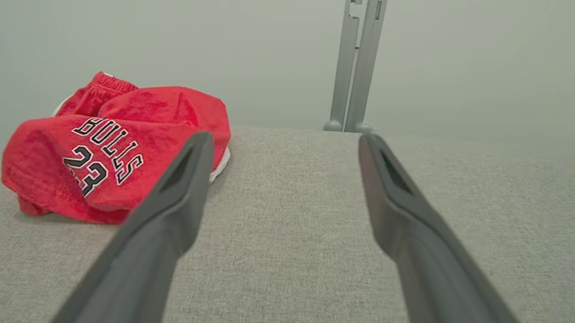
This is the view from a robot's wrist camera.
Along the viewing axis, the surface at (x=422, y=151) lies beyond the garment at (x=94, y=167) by 0.176 m.
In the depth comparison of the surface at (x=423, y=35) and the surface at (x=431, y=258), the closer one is the surface at (x=431, y=258).
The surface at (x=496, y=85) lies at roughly 0.779 m from the camera.
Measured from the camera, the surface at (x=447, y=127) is 0.831 m away.
